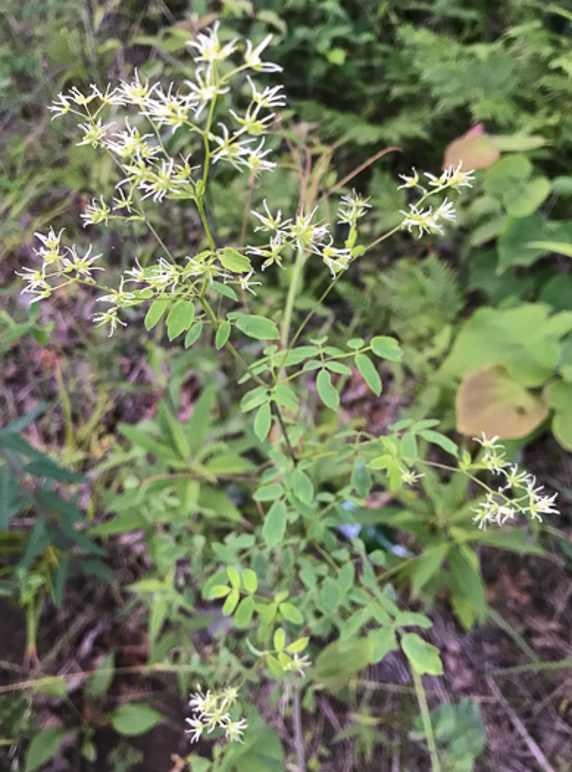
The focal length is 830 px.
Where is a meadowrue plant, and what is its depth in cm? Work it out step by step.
Position in the image: (278, 378)
Edge pixels: (190, 49), (437, 766)
Size in pixels = sqrt((437 - 190)^2 + (766 - 49)^2) = 758 px
Physical size: about 49.0 cm
Distance from the camera = focal length * physical size / size in pixels = 830 * 49.0 / 758 = 53.7 cm
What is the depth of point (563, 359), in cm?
68.6
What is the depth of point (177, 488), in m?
0.680
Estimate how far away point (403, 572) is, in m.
0.712
